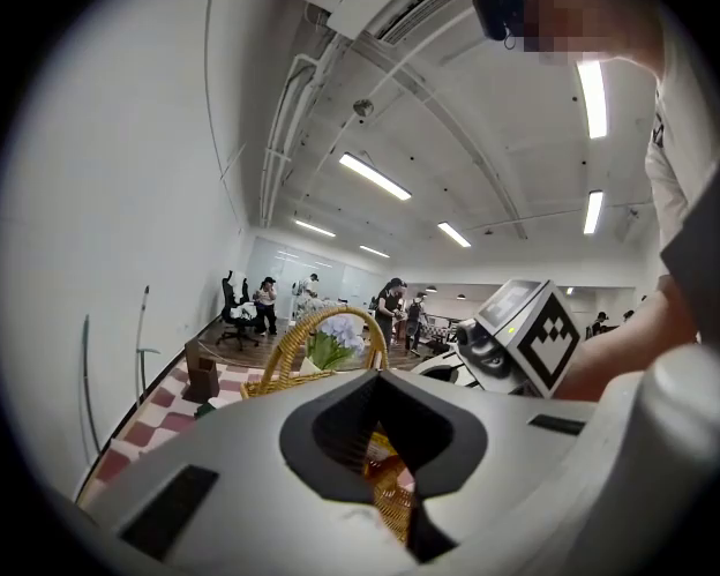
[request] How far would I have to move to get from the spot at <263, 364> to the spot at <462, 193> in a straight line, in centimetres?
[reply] 387.5 centimetres
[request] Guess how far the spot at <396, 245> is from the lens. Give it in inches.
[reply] 193.8 inches
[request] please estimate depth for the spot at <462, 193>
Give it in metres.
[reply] 2.383 metres
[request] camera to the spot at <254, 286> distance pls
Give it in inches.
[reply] 161.0 inches
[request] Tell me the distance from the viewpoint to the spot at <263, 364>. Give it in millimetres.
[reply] 2002 millimetres
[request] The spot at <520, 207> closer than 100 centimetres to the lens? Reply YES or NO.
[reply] NO
